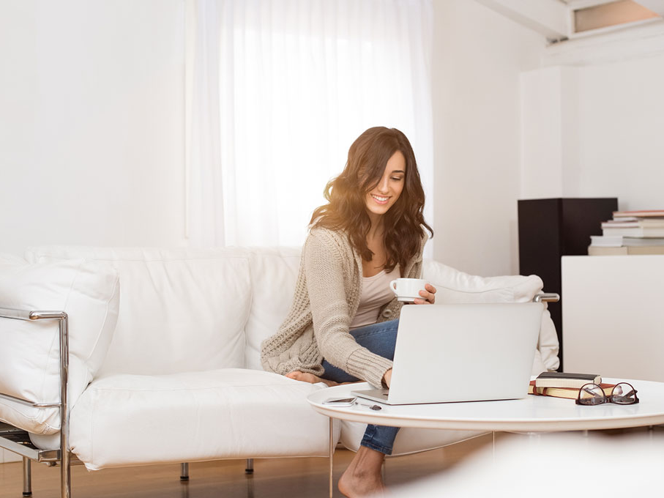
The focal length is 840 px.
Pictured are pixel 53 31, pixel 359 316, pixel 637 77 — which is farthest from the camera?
pixel 637 77

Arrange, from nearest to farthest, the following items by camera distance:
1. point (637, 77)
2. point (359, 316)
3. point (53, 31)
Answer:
1. point (359, 316)
2. point (53, 31)
3. point (637, 77)

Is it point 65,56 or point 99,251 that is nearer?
point 99,251

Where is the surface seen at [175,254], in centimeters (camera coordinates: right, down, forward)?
(-57, 2, 305)

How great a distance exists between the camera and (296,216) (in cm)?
402

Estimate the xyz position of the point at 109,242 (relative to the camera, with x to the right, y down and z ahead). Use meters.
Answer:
(-0.96, -0.03, 3.64)

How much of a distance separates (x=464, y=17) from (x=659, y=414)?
349 centimetres

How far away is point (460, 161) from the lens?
4724 millimetres

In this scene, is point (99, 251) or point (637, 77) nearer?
point (99, 251)

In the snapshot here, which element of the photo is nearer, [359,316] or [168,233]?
[359,316]

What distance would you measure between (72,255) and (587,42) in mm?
3311

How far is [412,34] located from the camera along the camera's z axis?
4.41m

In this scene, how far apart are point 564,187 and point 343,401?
10.8 ft

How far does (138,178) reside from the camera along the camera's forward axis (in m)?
3.72

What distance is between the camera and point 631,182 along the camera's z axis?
466 cm

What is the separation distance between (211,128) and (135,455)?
1925 millimetres

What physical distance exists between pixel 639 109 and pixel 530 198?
764mm

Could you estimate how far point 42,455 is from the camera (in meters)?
2.20

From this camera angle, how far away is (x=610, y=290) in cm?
401

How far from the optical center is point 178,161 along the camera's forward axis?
383 centimetres

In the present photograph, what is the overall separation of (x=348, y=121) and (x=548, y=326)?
1.55m

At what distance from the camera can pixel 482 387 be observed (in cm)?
185

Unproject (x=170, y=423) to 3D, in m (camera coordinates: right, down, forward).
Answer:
(-0.43, 0.47, 2.24)
